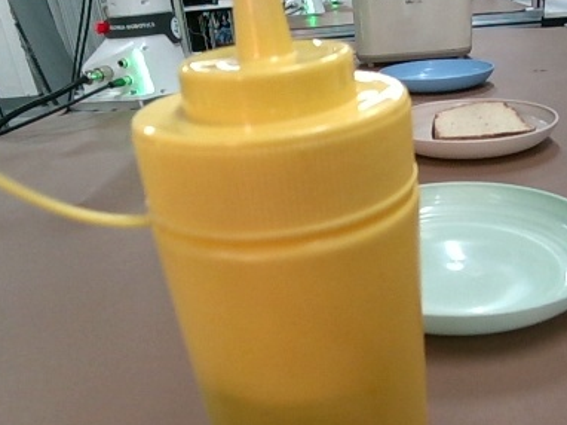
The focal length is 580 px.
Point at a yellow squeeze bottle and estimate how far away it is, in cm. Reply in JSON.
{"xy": [279, 168], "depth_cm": 10.4}
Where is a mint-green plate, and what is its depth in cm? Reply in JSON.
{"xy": [514, 256], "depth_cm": 39.2}
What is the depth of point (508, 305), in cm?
33.6
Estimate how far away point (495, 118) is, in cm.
67.2
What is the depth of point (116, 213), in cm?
54.0
